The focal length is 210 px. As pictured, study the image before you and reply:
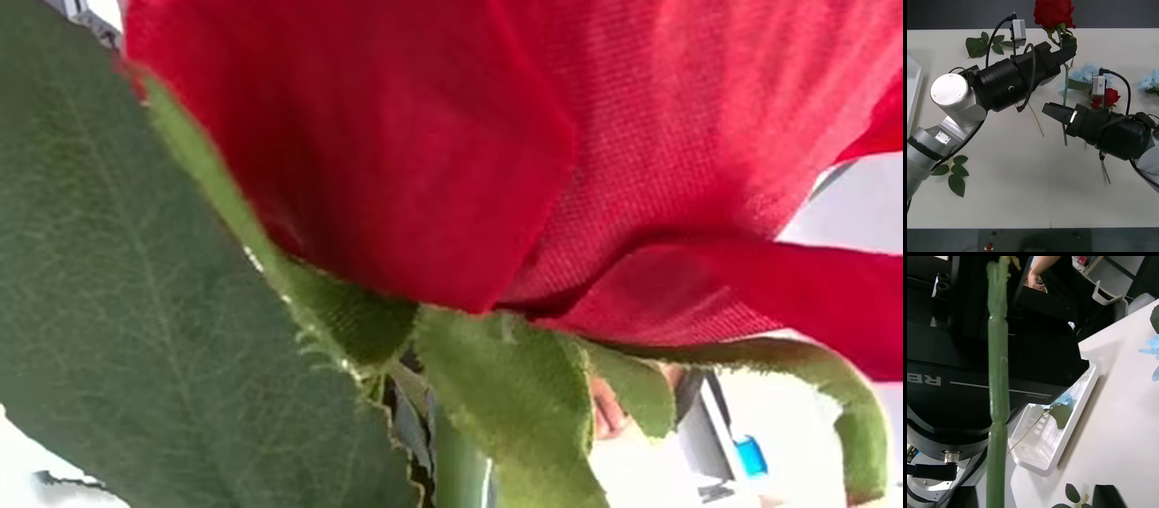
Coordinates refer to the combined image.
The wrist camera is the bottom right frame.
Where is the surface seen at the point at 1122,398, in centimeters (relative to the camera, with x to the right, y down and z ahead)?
(20.4, 3.8, 47.2)

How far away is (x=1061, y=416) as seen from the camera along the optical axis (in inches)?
25.93

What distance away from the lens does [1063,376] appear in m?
0.10

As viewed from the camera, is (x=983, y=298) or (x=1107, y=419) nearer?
(x=983, y=298)

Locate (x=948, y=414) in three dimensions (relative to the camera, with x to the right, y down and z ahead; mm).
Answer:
(-47, 18, 114)

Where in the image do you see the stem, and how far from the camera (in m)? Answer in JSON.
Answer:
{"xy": [996, 430], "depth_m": 0.070}

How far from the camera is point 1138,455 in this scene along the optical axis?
1.146 ft

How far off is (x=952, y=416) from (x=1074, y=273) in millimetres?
1544

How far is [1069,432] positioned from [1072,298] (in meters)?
1.10

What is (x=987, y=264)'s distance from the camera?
2.56 inches

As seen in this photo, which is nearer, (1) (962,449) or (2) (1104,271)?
(1) (962,449)

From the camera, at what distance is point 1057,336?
107mm

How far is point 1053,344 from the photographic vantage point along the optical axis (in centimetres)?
10.3

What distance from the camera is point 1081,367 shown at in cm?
10.2

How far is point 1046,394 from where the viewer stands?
100 mm

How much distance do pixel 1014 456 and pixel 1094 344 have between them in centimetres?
50.7

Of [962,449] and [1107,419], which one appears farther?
[1107,419]

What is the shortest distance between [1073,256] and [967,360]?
240.3 centimetres
